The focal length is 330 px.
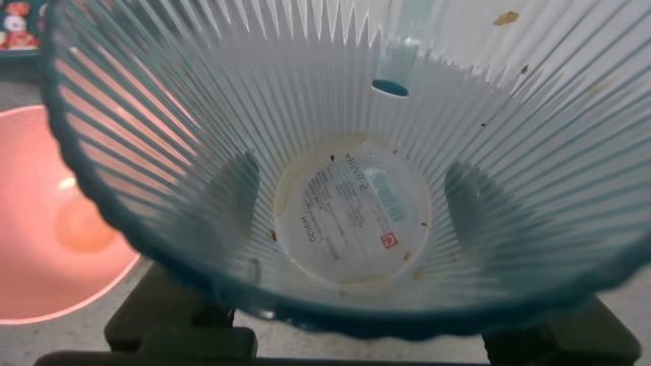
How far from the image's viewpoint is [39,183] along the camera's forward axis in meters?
0.265

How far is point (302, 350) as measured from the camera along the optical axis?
0.293 m

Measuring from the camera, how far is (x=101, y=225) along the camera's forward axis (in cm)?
28.4

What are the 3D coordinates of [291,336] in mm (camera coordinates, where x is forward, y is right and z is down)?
(295, -28, 134)

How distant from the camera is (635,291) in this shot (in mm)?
380

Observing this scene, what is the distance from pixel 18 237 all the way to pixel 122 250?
7.4 centimetres

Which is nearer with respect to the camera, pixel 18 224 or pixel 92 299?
pixel 92 299

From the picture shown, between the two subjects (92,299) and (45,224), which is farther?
(45,224)

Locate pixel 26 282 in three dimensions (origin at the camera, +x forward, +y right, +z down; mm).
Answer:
(239, -217, 70)

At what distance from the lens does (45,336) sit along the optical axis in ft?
0.848

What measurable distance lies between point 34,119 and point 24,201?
75 mm

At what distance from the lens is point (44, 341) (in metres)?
0.257

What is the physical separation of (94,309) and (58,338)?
3.0cm

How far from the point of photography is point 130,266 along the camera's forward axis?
218mm

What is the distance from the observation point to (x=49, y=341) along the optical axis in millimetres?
258

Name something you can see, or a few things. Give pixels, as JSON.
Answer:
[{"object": "cup", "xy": [346, 193]}]

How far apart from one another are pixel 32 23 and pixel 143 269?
24.8 centimetres
